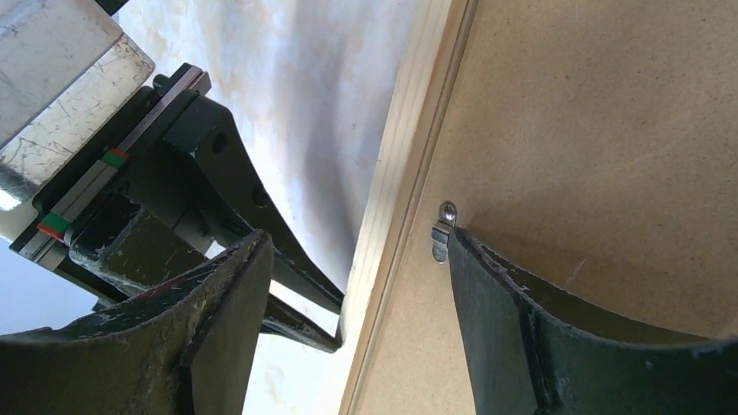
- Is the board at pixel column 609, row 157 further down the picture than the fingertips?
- No.
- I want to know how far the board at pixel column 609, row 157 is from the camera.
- 0.111 m.
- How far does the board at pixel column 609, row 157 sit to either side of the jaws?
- 0.065 m right.
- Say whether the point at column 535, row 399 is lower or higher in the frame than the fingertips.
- Lower.
